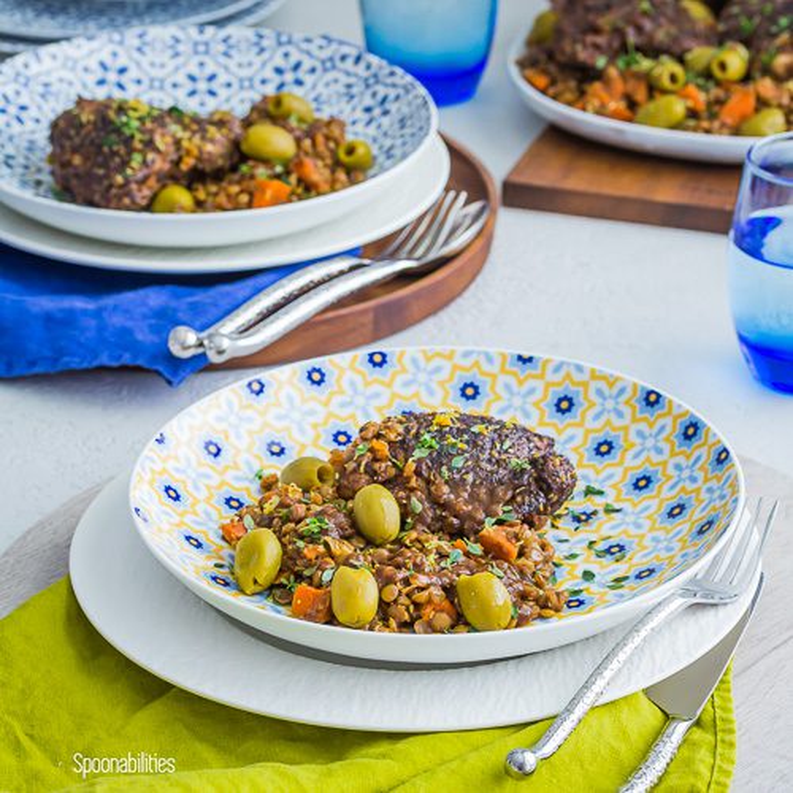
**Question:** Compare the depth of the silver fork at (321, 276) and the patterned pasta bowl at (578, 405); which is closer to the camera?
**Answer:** The patterned pasta bowl.

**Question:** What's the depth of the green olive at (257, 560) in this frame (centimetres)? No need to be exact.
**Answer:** Roughly 78 centimeters.

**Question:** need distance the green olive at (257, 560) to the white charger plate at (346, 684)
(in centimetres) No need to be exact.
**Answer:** Roughly 6 centimeters.

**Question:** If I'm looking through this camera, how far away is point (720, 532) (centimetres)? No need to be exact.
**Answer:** Roughly 80 centimeters.

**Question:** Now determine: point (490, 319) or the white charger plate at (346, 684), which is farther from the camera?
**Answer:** Point (490, 319).

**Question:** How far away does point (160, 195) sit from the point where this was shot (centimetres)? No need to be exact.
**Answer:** Roughly 108 centimeters.

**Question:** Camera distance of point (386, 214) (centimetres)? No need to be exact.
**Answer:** Roughly 112 centimeters.

